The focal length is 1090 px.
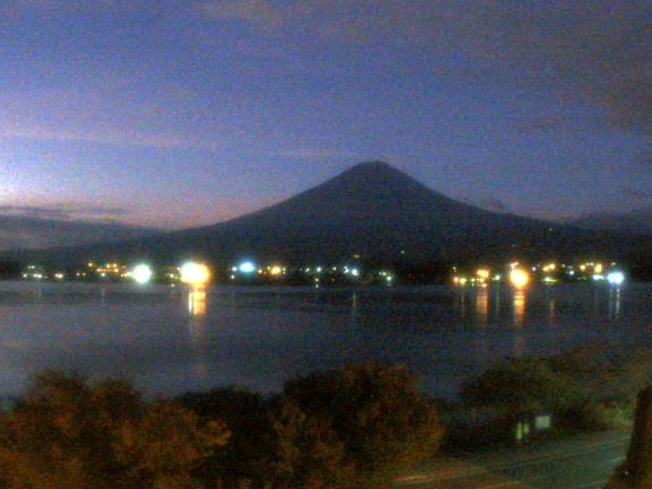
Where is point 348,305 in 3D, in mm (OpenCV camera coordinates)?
(1428, 3857, 68613)

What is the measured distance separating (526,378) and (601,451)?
9.77ft

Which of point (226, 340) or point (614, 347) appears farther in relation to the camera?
point (226, 340)

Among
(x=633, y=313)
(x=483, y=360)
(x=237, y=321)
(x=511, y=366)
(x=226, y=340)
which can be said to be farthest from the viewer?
(x=633, y=313)

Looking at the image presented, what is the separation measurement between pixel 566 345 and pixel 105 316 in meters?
24.2

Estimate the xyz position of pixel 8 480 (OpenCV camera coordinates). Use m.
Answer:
(-2.08, 1.54, 7.12)

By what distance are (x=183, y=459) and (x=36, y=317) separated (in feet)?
164

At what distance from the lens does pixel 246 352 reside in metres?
39.7

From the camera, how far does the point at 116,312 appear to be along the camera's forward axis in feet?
196

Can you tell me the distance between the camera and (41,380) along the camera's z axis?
23.2 feet

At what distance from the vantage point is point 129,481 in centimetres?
660

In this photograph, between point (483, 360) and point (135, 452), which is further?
point (483, 360)

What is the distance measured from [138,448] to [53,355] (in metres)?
32.1

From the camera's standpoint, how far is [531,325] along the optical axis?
5609cm

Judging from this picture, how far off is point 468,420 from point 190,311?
1833 inches

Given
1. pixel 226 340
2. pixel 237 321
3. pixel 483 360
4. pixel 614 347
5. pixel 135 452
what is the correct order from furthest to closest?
pixel 237 321
pixel 226 340
pixel 483 360
pixel 614 347
pixel 135 452

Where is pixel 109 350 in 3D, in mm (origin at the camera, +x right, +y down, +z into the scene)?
(-7845, 3842, 39350)

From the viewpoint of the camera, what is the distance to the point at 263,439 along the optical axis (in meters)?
7.97

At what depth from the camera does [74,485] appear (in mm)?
6603

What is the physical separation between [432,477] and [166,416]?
5102 millimetres

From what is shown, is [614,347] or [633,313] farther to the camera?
[633,313]

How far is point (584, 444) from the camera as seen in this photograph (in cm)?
1374

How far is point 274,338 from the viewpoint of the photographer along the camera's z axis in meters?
45.0
